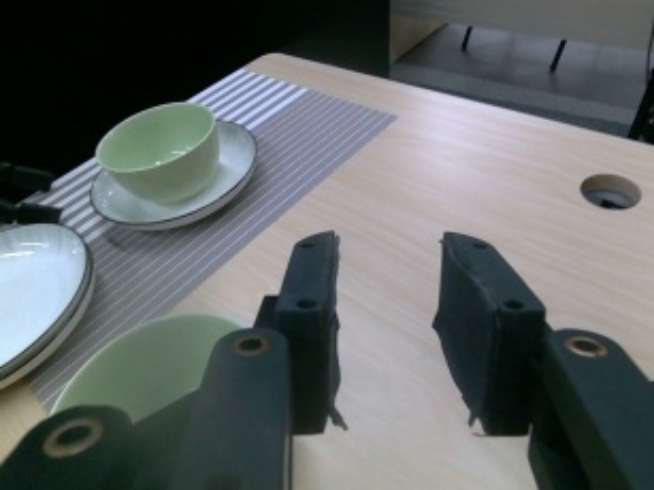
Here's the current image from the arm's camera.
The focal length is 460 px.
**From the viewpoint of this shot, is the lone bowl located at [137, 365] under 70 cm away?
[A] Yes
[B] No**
A

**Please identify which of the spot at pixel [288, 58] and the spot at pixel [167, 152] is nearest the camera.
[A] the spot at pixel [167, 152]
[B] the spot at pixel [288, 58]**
A

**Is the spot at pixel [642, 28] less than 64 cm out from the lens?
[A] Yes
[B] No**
B

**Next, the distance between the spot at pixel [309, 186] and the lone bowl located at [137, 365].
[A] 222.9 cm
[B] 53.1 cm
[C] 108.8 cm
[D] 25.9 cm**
D

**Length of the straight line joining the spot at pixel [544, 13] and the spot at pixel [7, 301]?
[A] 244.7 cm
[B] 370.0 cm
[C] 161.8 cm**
C

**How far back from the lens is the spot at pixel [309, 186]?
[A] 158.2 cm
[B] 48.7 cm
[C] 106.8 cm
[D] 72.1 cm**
B

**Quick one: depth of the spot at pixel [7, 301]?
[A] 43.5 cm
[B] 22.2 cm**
A

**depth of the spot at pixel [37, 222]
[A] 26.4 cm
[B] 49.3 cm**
B

